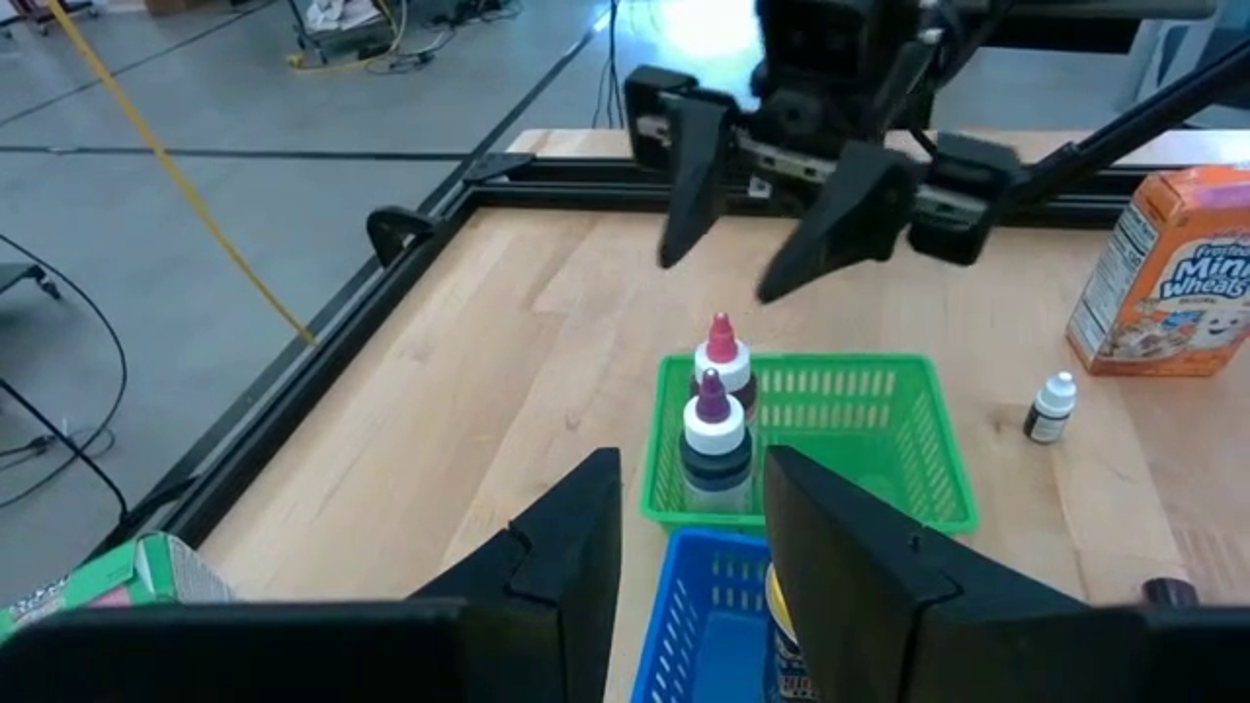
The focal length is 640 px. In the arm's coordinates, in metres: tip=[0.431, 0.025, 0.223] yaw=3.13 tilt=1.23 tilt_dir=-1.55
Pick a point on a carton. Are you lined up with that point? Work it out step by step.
Carton: pixel (1161, 319)
Where the gripper would land if lowered vertically: below the image
Gap right in the image ~ 0.278 m
Gap up in the image ~ 0.218 m
Image right, in the arm's axes = (cos(yaw), sin(yaw)) = (cos(3.13), sin(3.13)) = (-1.000, 0.012)
Image up, in the arm's axes = (-sin(yaw), cos(yaw)) = (-0.012, -1.000)
Move = gap right * image right + gap up * image up = 0.278 * (-1.000, 0.012) + 0.218 * (-0.012, -1.000) = (-0.281, -0.215) m
Goal = tip + move = (0.431, 0.025) + (-0.281, -0.215) = (0.150, -0.190) m
Length of the move = sqrt((-0.281)**2 + (-0.215)**2) = 0.354 m
Lined up (within 0.02 m)? 0.354 >= 0.02, so no
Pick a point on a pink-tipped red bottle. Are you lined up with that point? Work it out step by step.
Pink-tipped red bottle: pixel (723, 354)
Where the gripper would land if lowered vertically: below the image
Gap right in the image ~ 0.022 m
Gap up in the image ~ 0.156 m
Image right, in the arm's axes = (cos(yaw), sin(yaw)) = (cos(3.13), sin(3.13)) = (-1.000, 0.012)
Image up, in the arm's axes = (-sin(yaw), cos(yaw)) = (-0.012, -1.000)
Move = gap right * image right + gap up * image up = 0.022 * (-1.000, 0.012) + 0.156 * (-0.012, -1.000) = (-0.024, -0.156) m
Goal = tip + move = (0.431, 0.025) + (-0.024, -0.156) = (0.407, -0.131) m
Length of the move = sqrt((-0.024)**2 + (-0.156)**2) = 0.158 m
Lined up (within 0.02 m)? 0.158 >= 0.02, so no
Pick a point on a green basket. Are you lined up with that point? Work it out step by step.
Green basket: pixel (848, 407)
Where the gripper would land if lowered vertically: below the image
Gap right in the image ~ 0.098 m
Gap up in the image ~ 0.194 m
Image right, in the arm's axes = (cos(yaw), sin(yaw)) = (cos(3.13), sin(3.13)) = (-1.000, 0.012)
Image up, in the arm's axes = (-sin(yaw), cos(yaw)) = (-0.012, -1.000)
Move = gap right * image right + gap up * image up = 0.098 * (-1.000, 0.012) + 0.194 * (-0.012, -1.000) = (-0.100, -0.193) m
Goal = tip + move = (0.431, 0.025) + (-0.100, -0.193) = (0.331, -0.168) m
Length of the move = sqrt((-0.100)**2 + (-0.193)**2) = 0.217 m
Lined up (within 0.02 m)? 0.217 >= 0.02, so no
